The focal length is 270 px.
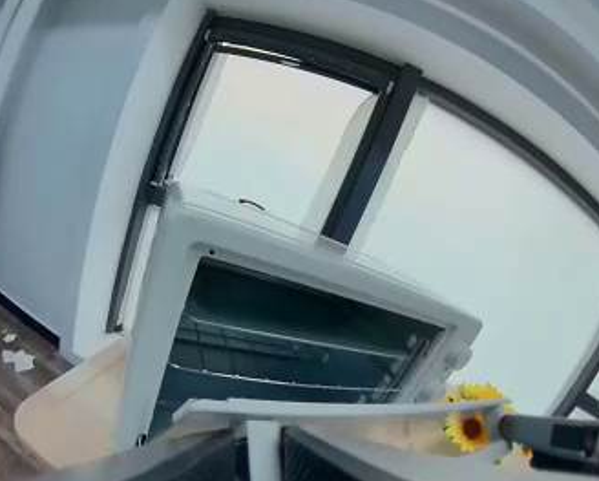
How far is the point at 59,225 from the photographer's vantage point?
35.96 inches

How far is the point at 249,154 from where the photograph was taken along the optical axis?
3.982 ft

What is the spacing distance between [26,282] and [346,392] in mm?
1554

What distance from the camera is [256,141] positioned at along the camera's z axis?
1206 mm

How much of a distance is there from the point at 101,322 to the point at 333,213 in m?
1.26

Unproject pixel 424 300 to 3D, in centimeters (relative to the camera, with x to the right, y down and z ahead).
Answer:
(13.1, 5.9, 27.7)

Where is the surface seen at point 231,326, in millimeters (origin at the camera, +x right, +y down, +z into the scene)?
(-57, 72, 218)

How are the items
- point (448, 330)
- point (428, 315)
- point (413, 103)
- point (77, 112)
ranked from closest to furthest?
1. point (428, 315)
2. point (448, 330)
3. point (77, 112)
4. point (413, 103)

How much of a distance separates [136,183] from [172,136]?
0.896 feet

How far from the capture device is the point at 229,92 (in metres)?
1.19

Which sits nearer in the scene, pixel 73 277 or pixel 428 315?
pixel 428 315

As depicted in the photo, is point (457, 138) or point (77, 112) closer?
point (77, 112)

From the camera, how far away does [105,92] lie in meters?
0.86

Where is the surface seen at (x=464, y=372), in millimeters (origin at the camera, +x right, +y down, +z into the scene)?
(853, 619, 1216)

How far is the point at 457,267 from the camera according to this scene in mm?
1190

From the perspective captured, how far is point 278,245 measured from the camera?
18.9 cm

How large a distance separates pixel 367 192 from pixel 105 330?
4.793ft

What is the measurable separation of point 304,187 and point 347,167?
0.20 m

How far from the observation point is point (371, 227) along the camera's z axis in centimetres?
120.0

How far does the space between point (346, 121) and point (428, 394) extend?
1.10 metres

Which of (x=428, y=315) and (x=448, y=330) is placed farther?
(x=448, y=330)

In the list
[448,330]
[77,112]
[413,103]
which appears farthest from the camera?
[413,103]

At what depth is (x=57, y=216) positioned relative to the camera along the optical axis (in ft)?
2.99
